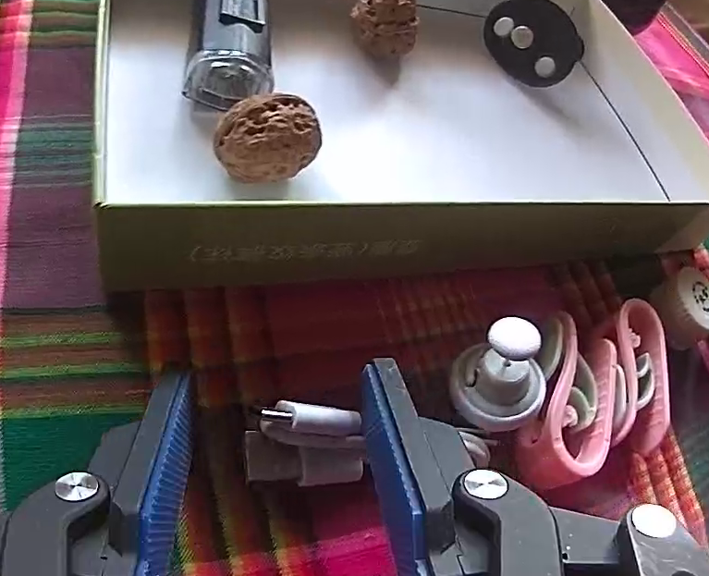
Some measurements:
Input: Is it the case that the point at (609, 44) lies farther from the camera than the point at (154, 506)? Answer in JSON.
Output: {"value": true}
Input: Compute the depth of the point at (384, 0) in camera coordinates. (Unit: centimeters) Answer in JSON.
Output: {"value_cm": 19.0}
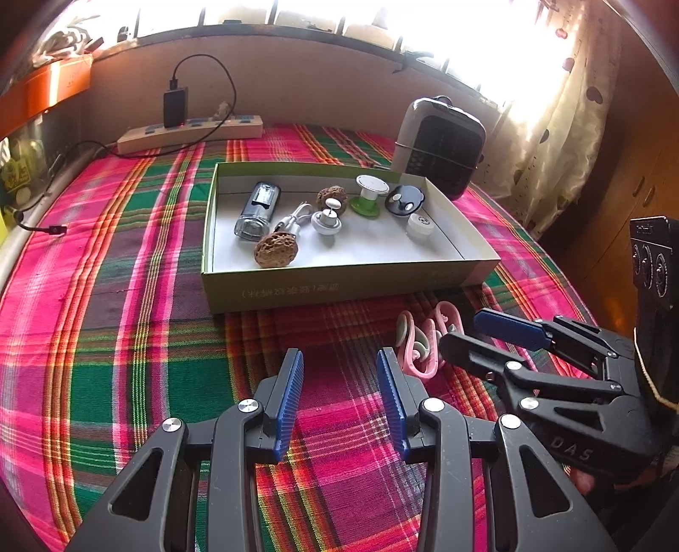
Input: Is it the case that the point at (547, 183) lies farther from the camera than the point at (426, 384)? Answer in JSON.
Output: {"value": true}
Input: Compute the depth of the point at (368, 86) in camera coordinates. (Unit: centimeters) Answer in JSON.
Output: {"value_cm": 43.6}
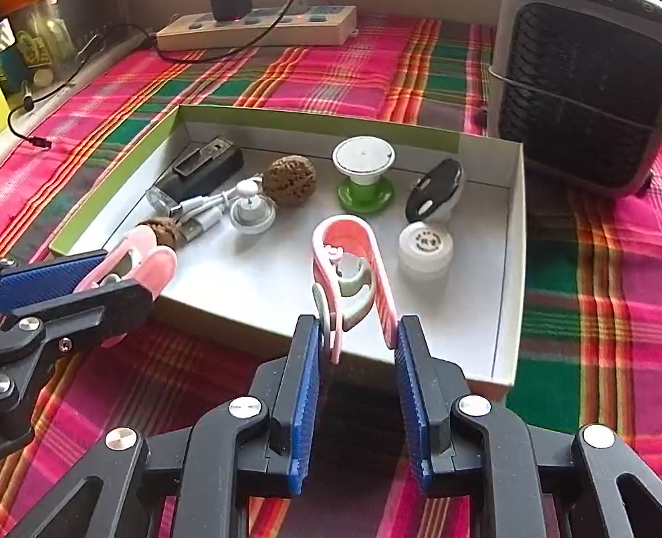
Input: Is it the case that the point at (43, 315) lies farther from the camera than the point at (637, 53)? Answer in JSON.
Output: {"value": false}
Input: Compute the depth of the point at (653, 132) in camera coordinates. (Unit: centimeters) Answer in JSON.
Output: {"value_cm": 16.6}
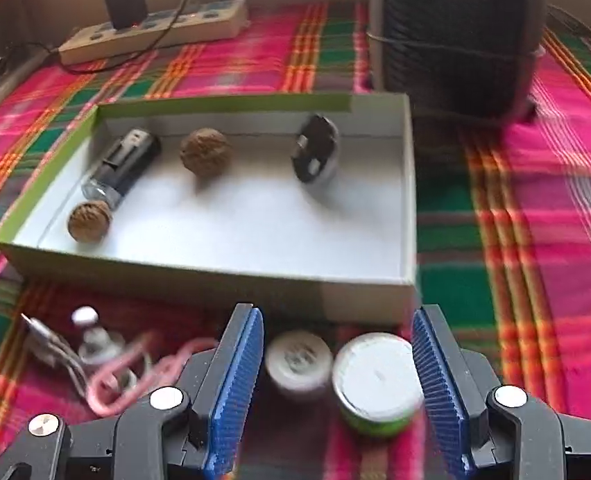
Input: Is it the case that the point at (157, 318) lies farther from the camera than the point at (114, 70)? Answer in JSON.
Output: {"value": false}
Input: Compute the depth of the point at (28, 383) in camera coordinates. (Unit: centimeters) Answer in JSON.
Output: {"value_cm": 19.0}
